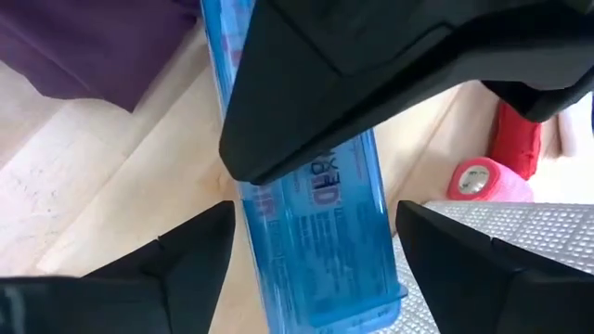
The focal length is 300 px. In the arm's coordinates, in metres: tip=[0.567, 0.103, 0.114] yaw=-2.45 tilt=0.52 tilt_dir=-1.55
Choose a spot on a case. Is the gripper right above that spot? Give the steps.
Case: pixel (319, 231)
Spot straight below the gripper: (325, 219)
Gap right in the picture ≈ -0.004 m
Gap up in the picture ≈ -0.003 m
Picture right, in the arm's axes = (cos(yaw), sin(yaw)) = (cos(-2.45), sin(-2.45)) = (-0.770, -0.638)
Picture up, in the arm's axes = (-sin(yaw), cos(yaw)) = (0.638, -0.770)
Move = gap right · picture right + gap up · picture up = -0.004 · (-0.770, -0.638) + (-0.003) · (0.638, -0.770) = (0.001, 0.005) m
Target = tip + move = (0.567, 0.103) + (0.001, 0.005) = (0.568, 0.108) m
Length of the move = √(0.001² + 0.005²) = 0.005 m
Lined up (within 0.02 m)? 0.005 < 0.02, so yes
